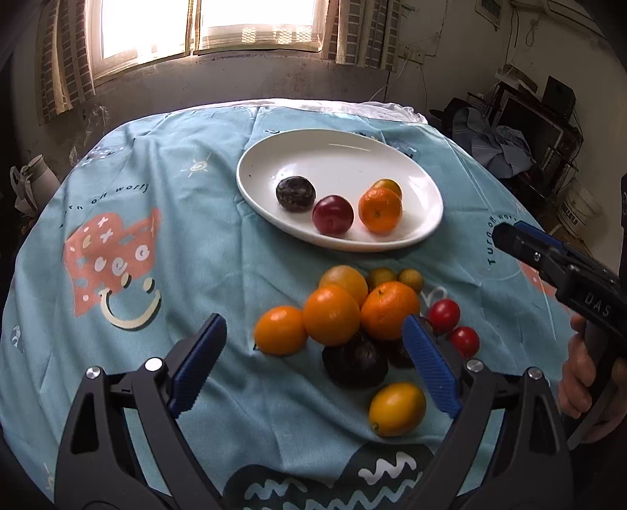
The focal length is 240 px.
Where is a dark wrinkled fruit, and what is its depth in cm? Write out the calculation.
Position in the image: (294, 192)
Edges: (276, 194), (315, 194)
Size in the image = 315 - 276 = 39 px
Real size ≈ 4.1 cm
Depth = focal length · real size / size in the image = 240 · 4.1 / 39 = 25.2 cm
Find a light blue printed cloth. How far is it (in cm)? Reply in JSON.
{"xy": [153, 208], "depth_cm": 21.0}
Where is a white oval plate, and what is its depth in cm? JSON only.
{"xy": [343, 163], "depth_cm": 33.9}
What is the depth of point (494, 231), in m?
0.129
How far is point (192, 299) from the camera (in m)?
0.166
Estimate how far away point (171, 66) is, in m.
0.634
